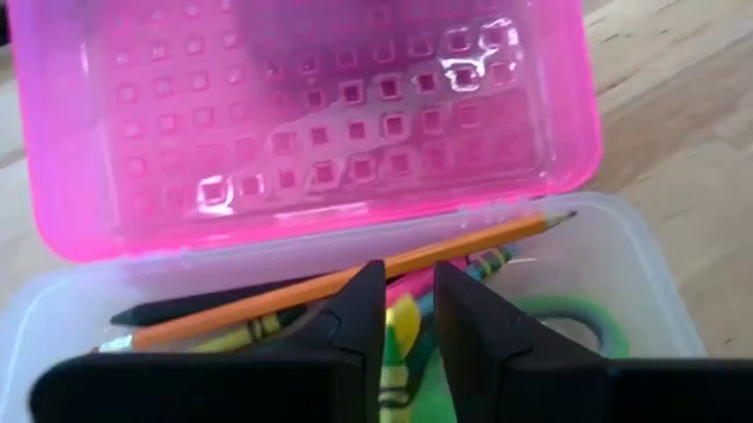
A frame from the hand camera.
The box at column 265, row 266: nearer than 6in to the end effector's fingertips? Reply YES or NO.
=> YES
